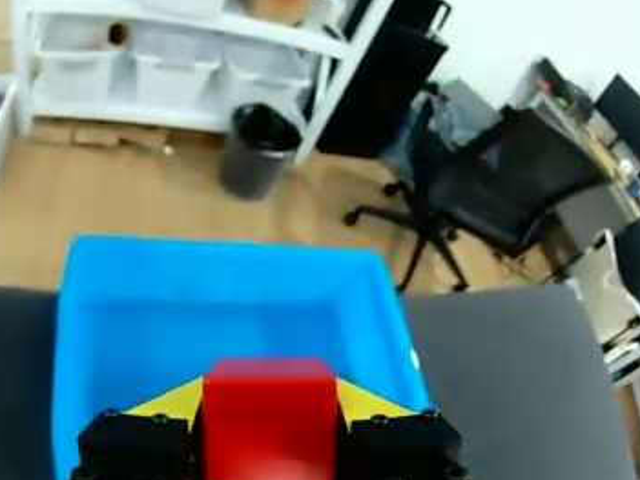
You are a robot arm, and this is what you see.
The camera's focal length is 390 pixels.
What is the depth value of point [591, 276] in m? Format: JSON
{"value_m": 1.32}
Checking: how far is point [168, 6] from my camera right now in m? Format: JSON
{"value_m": 0.86}
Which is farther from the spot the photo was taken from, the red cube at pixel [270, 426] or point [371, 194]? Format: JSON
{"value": "point [371, 194]"}
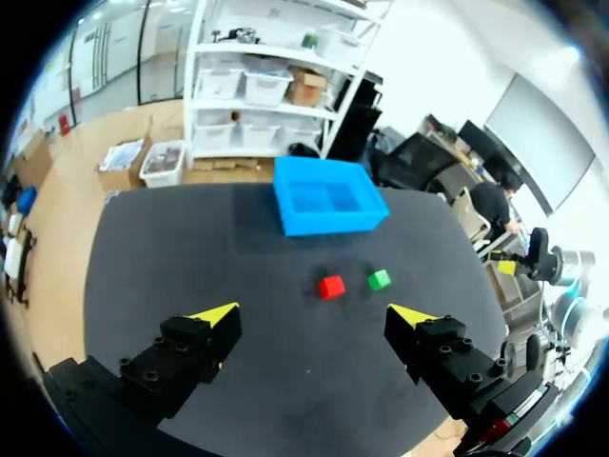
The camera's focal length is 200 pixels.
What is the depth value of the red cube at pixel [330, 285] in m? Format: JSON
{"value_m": 0.32}
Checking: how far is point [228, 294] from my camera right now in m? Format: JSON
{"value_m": 0.28}
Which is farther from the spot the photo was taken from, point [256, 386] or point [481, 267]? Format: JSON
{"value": "point [481, 267]"}
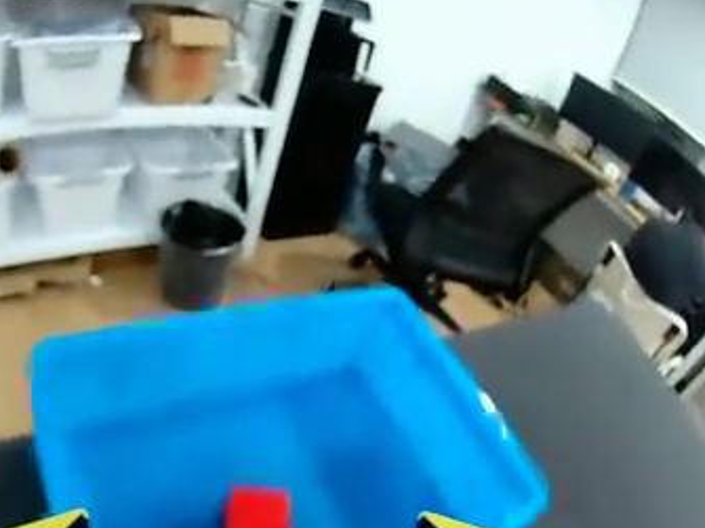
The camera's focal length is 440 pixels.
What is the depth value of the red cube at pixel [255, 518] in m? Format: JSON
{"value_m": 0.18}
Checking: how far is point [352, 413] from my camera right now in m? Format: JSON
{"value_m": 0.29}
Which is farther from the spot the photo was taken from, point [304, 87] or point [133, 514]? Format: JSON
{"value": "point [304, 87]"}
